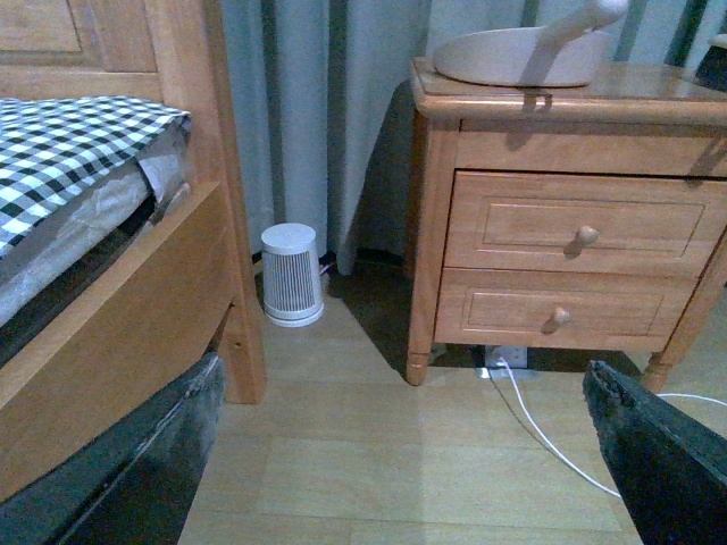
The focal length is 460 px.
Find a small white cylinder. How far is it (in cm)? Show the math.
Position in the image: (291, 277)
Opposite edges: (284, 224), (296, 326)
Size in pixels = √((296 - 284)² + (326 - 224)²) = 103 px
Real size ≈ 22.1 cm
Depth = focal length · real size / size in pixels = 460 · 22.1 / 103 = 98.7 cm
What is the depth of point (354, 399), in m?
0.821
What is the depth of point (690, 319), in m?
0.702
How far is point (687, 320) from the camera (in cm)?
70.3
